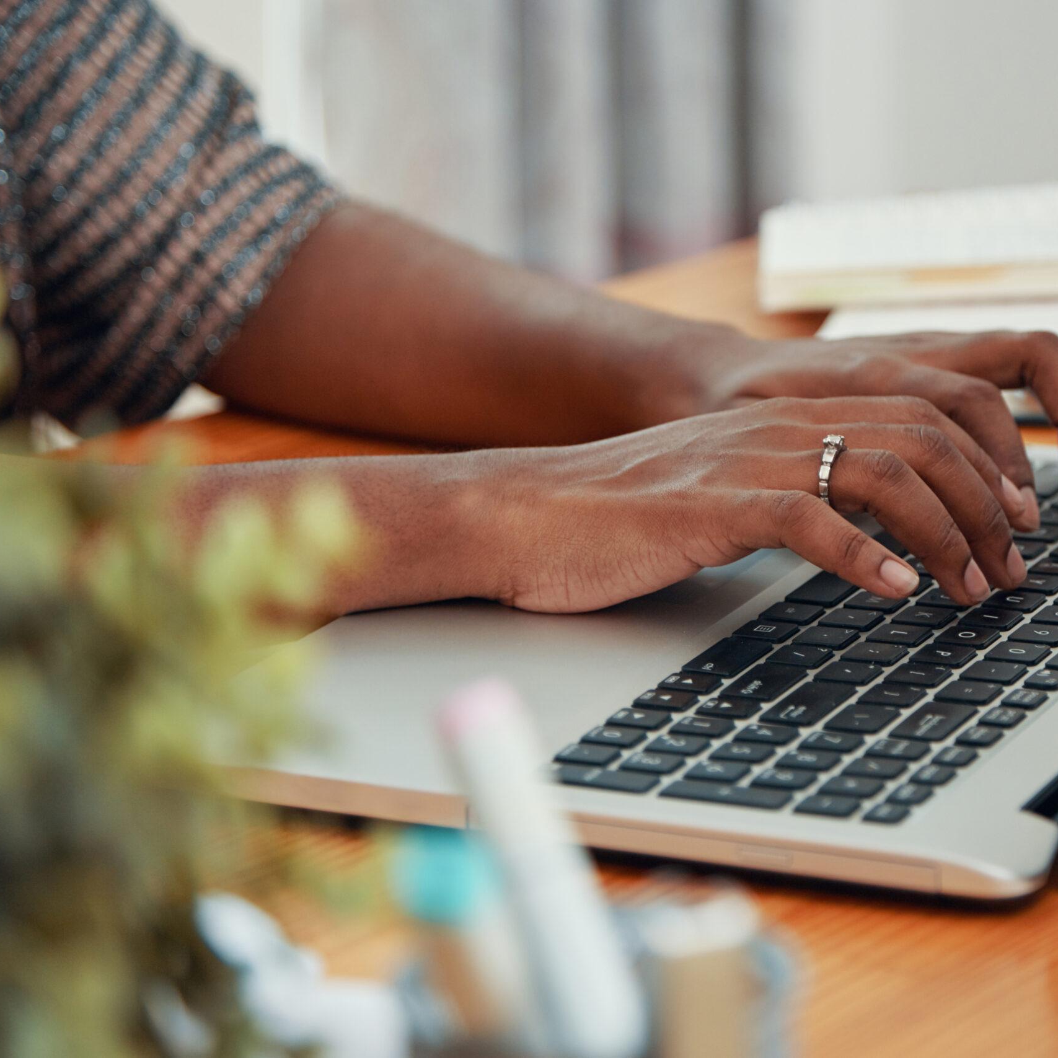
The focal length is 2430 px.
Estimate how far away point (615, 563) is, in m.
0.777
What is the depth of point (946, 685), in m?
0.705
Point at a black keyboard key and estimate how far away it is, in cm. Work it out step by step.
Pixel: (727, 793)
Edges: (663, 790), (787, 800)
Size in the image = sqrt((787 - 663)^2 + (800 - 790)^2) = 124 px
Actual size ≈ 3.3 cm
Distance from the camera = focal length * actual size / size in the image = 2430 * 3.3 / 124 = 64.7 cm
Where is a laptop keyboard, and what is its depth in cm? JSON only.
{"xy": [889, 674], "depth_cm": 71.4}
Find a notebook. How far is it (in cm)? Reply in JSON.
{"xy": [960, 246], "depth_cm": 115.4}
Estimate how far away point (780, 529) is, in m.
0.758
